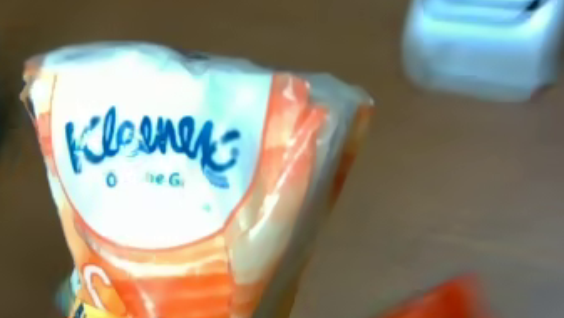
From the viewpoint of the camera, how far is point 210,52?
54.4cm

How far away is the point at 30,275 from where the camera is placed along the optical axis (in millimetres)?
520

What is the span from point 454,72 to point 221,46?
231 mm

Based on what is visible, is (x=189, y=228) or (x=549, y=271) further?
(x=549, y=271)

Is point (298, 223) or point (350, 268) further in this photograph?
point (350, 268)

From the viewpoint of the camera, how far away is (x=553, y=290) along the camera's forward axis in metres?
0.364

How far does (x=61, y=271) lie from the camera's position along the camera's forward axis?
50.7 centimetres

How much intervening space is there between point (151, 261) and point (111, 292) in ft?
0.040

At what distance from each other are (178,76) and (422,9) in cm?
35.1

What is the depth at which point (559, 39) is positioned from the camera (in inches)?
14.77

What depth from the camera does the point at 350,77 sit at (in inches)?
18.66

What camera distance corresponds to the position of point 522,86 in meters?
0.396

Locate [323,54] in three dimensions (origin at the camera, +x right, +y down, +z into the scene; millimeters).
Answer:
(35, -93, 493)

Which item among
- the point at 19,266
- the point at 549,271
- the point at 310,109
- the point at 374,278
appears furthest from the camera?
the point at 19,266

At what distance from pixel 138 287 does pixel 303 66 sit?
1.413ft

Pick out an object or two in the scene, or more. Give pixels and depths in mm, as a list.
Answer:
- orange-and-white tissue pack [178, 238]: 78 mm

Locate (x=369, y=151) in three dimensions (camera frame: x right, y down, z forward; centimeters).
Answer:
(6.6, -0.6, 44.3)

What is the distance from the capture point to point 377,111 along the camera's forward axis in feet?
1.489
